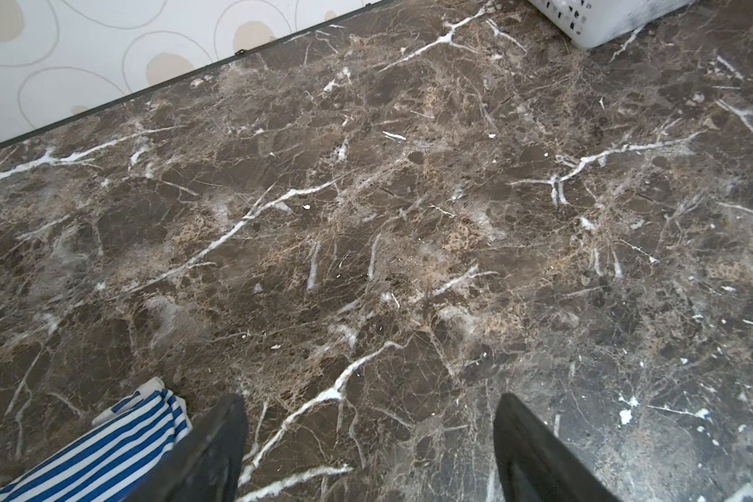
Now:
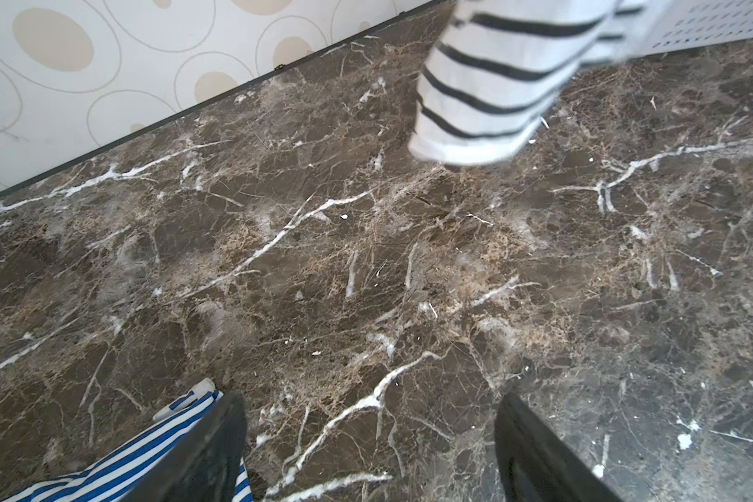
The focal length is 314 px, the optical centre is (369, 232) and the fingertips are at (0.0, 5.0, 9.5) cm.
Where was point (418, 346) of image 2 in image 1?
[381, 336]
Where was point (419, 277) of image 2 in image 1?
[382, 268]
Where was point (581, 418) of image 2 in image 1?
[534, 400]
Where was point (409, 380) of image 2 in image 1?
[371, 371]
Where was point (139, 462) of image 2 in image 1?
[74, 471]
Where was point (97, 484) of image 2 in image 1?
[23, 499]
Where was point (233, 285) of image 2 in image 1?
[186, 278]
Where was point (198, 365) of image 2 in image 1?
[146, 364]
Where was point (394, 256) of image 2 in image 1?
[357, 247]
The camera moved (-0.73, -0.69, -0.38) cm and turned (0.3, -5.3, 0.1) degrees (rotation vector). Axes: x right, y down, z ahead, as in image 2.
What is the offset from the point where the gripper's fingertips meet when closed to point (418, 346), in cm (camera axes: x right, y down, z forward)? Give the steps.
In image 1: (381, 336)
Lens distortion: small
Without the rotation = (381, 336) rotated by (-0.3, 5.3, -0.1) degrees = (411, 339)
Parallax in x = 411 − 418 = -7 px, too small to triangulate
Depth ≈ 25.6 cm
Right of the camera ≈ 4.1 cm
Down from the camera ≈ 8.7 cm
From the fingertips = (right, down, depth) − fingertips = (4.1, 8.7, 25.6) − (0.0, 5.0, 9.5) = (4.1, 3.7, 16.1) cm
Would closing now pinch that exact spot? no
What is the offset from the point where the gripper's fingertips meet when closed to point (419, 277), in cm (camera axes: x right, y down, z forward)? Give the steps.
In image 1: (382, 268)
Lens distortion: small
Without the rotation = (382, 268) rotated by (-0.3, 5.3, -0.1) degrees = (411, 270)
Parallax in x = 411 − 419 = -8 px, too small to triangulate
Depth ≈ 27.9 cm
Right of the camera ≈ 4.5 cm
Down from the camera ≈ 3.8 cm
From the fingertips = (right, down, depth) − fingertips = (4.5, 3.8, 27.9) − (0.0, 5.0, 9.5) = (4.5, -1.2, 18.4) cm
Would closing now pinch that exact spot? no
